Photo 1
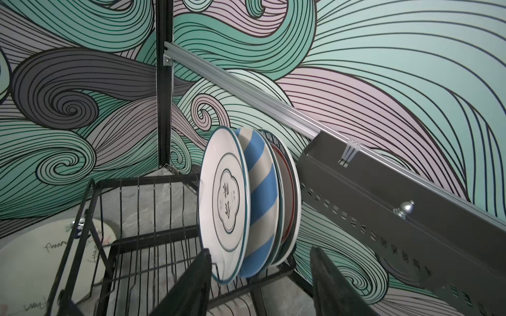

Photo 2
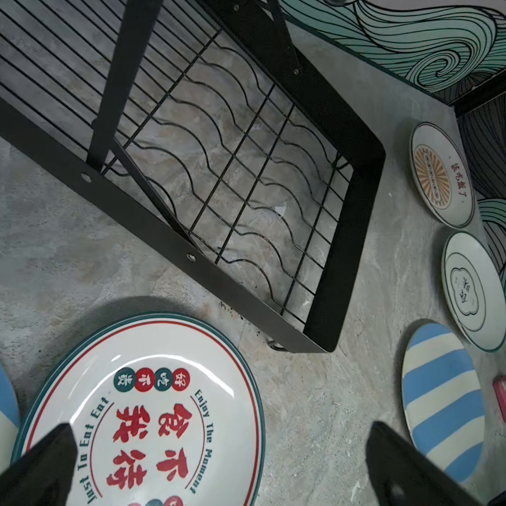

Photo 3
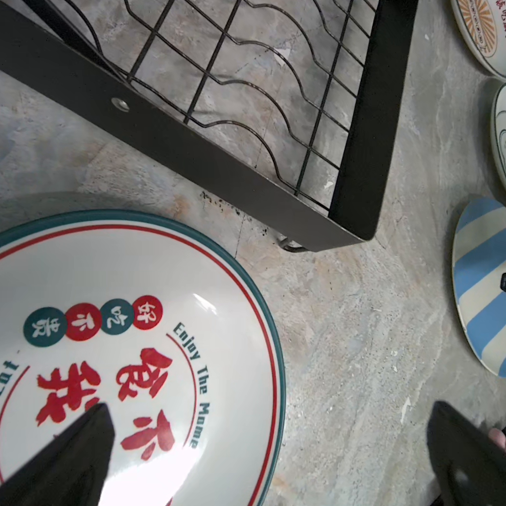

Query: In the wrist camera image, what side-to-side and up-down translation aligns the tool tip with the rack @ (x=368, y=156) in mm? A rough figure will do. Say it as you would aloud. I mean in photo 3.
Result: right: seventy-five millimetres, up: twenty-four millimetres
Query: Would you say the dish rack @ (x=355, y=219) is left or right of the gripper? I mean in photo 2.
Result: right
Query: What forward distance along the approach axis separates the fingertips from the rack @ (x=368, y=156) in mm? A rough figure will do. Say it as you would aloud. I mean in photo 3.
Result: one hundred seventy-four millimetres
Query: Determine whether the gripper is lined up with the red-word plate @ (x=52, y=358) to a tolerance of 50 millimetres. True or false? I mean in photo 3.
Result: false
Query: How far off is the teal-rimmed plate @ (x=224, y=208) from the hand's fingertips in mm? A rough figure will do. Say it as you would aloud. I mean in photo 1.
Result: one hundred ninety-one millimetres
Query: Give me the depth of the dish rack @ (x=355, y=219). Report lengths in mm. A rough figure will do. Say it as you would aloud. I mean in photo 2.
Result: three hundred sixty-four millimetres
